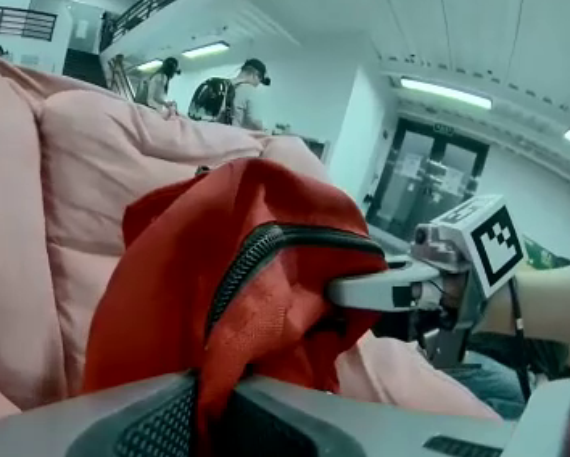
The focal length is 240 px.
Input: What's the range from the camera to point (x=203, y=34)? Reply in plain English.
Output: Roughly 3.65 m.
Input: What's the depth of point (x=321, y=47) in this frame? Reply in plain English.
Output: Close to 3.20 m.
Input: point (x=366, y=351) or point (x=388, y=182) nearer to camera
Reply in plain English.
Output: Point (x=366, y=351) is nearer.
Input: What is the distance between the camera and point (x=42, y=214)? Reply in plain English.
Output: The depth is 0.17 m.
